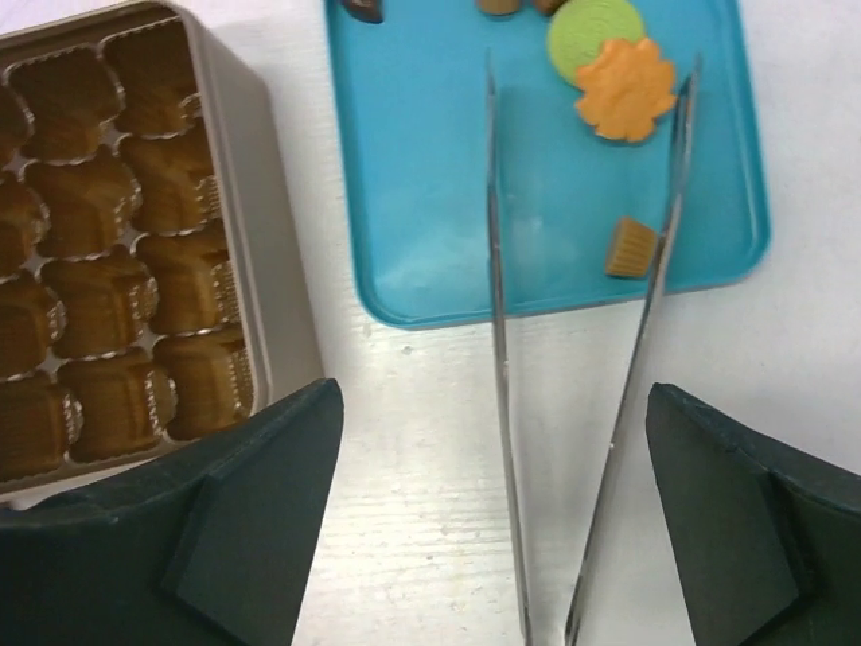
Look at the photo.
(1) If only the right half of the picture were blacked out, would the blue tray near x=577, y=181 be mostly blacked out too?
Solution: yes
(2) Suppose a half-photo thumbnail must include the part of the blue tray near x=577, y=181. Which half, left or right, should it show?
Solution: right
